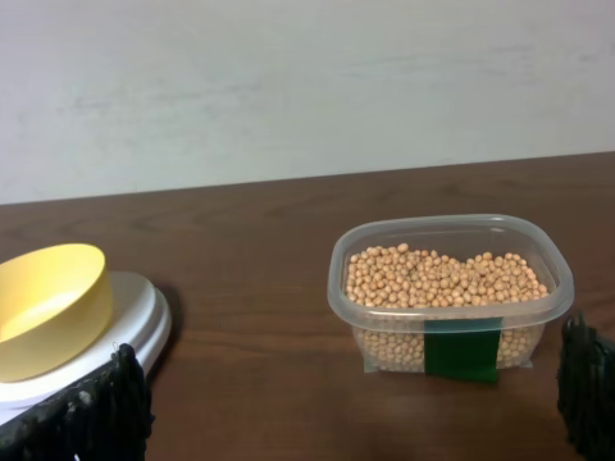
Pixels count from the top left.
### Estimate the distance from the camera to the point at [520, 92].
Approximately 0.523 m.

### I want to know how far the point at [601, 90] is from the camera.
The depth is 0.507 m.

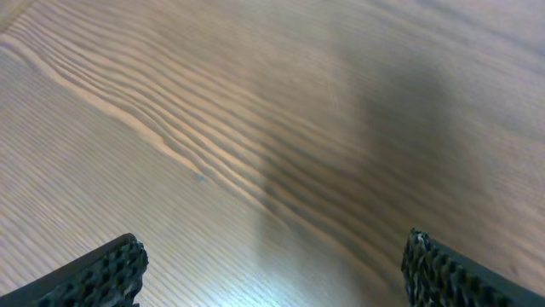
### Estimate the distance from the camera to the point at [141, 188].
Approximately 0.225 m.

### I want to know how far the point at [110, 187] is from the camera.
The depth is 0.229 m.

